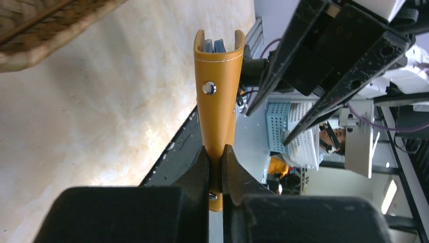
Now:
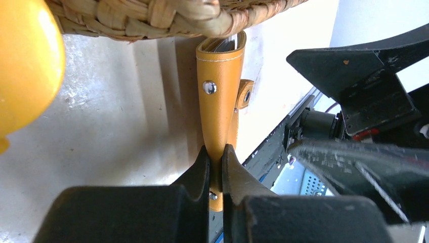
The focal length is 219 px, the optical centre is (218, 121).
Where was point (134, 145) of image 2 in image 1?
[50, 144]
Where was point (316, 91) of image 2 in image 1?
[251, 39]
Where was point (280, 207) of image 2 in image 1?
on the gripper
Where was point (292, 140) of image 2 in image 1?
hidden
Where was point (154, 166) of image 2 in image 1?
[80, 154]
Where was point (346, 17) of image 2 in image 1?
out of view
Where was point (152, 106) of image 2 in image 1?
[53, 110]
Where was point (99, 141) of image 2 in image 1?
[13, 150]
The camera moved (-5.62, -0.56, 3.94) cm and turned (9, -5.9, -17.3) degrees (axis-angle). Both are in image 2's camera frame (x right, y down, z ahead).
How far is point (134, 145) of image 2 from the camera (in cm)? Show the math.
Same point in image 1: (50, 144)
Lens distortion: small
Without the rotation = (50, 144) rotated by (-9, 5.9, 17.3) degrees = (77, 131)
Disparity in x = 77 − 134 = -57 px
Pixels from centre = 77 − 218 = -141 px
Depth = (focal length × move right − pixels from centre × move ahead) ÷ disparity = (219 × (-5.62) − (-141) × 3.94) ÷ (-57) = (-1230.78 − (-555.54)) ÷ (-57) = -675.24 ÷ (-57) = 11.8 cm
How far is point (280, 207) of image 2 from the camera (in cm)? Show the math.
Same point in image 1: it moves with the camera, so can't triangulate
Depth ≈ 3.2 cm
